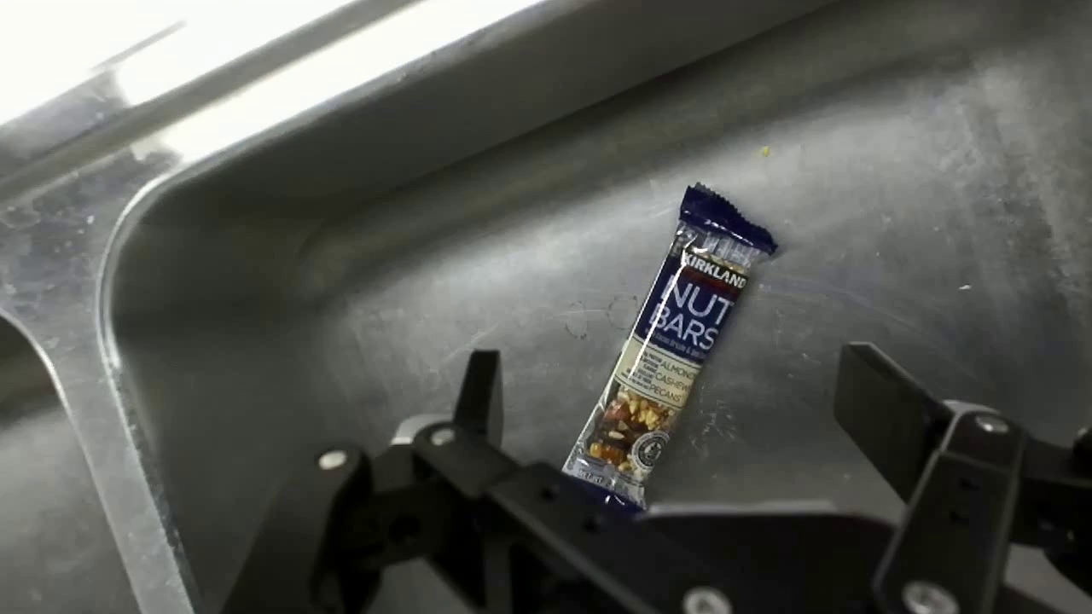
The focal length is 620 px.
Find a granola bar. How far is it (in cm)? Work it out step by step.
Location: (666, 358)
Endpoints: (610, 489), (736, 208)
Apparent size = √((736 - 610)² + (489 - 208)²) = 308 px
Physical size ≈ 14.7 cm
Depth = focal length · physical size / apparent size = 620 · 14.7 / 308 = 29.6 cm
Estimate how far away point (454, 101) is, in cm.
21.8
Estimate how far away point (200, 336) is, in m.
0.251
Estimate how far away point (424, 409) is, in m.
0.327
